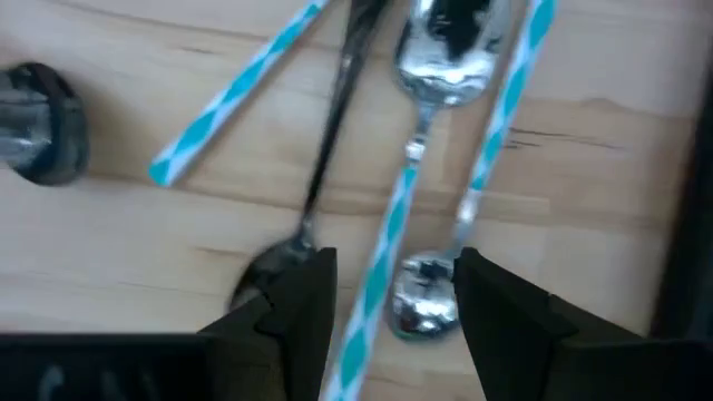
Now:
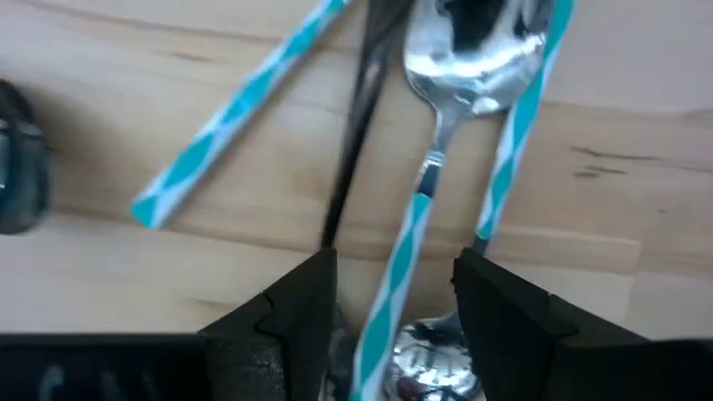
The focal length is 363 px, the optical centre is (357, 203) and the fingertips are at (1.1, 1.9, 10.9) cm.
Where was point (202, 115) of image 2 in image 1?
[206, 96]
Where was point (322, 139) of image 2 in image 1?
[304, 117]
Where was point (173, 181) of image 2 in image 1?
[182, 147]
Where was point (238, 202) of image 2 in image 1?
[237, 166]
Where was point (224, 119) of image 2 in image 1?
[223, 100]
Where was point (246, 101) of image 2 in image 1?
[242, 86]
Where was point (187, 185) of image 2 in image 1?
[194, 152]
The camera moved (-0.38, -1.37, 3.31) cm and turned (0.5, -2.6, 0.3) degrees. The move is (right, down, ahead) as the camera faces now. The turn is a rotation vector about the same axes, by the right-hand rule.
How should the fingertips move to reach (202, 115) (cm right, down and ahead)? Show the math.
Same point in image 1: (206, 96)
Lens distortion: small
Corrected for the turn = (206, 96) rotated by (-0.5, 2.6, -0.3) degrees = (225, 102)
Disparity in x = 225 - 202 = 23 px
Pixels from centre = 225 - 357 = -132 px
Depth = (focal length * move right - pixels from centre * move ahead) / disparity = (363 * (-0.38) - (-132) * 3.31) / 23 = (-137.94 - (-436.92)) / 23 = 298.98 / 23 = 13.0 cm
Right of the camera = (x - centre x) * depth / focal length = (202 - 357) * 13.0 / 363 = -5.6 cm
Down from the camera = (y - centre y) * depth / focal length = (115 - 203) * 13.0 / 363 = -3.2 cm
From the fingertips = (right, down, depth) - fingertips = (-5.6, -3.2, 13.0) - (1.1, 1.9, 10.9) = (-6.7, -5.1, 2.1) cm
Between the fingers? no
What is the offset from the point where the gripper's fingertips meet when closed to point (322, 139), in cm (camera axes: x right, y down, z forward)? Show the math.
Same point in image 1: (304, 117)
Lens distortion: small
Corrected for the turn = (304, 117) rotated by (-0.5, 2.6, -0.3) degrees = (320, 121)
Disparity in y = 121 - 139 = -18 px
Pixels from centre = 121 - 203 = -82 px
Depth = (focal length * move down - pixels from centre * move ahead) / disparity = (363 * (-1.37) - (-82) * 3.31) / (-18) = (-497.31 - (-271.42)) / (-18) = -225.89 / (-18) = 12.5 cm
Right of the camera = (x - centre x) * depth / focal length = (322 - 357) * 12.5 / 363 = -1.2 cm
Down from the camera = (y - centre y) * depth / focal length = (139 - 203) * 12.5 / 363 = -2.2 cm
From the fingertips = (right, down, depth) - fingertips = (-1.2, -2.2, 12.5) - (1.1, 1.9, 10.9) = (-2.3, -4.1, 1.6) cm
Between the fingers? no
